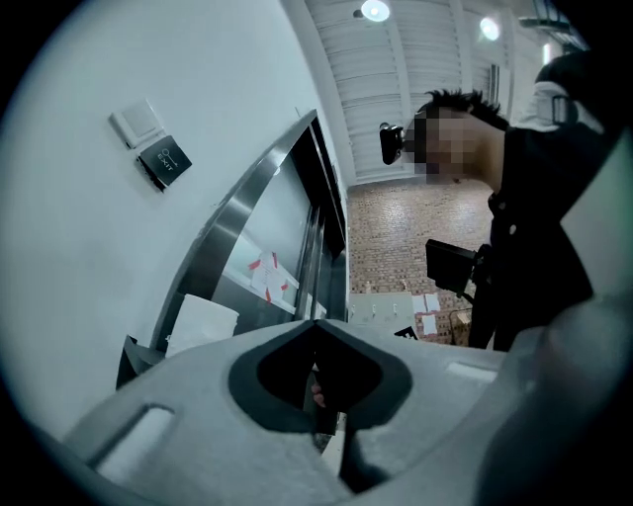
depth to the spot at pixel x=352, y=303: 2.03 m
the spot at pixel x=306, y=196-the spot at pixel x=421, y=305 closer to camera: The spot at pixel x=306, y=196
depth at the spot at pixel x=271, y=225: 0.90 m
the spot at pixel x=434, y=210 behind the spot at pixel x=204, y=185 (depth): 2.92 m
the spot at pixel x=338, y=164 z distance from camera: 4.28 m
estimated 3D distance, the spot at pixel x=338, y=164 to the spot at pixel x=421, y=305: 4.37 m
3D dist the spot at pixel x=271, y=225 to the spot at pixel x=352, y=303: 1.65 m
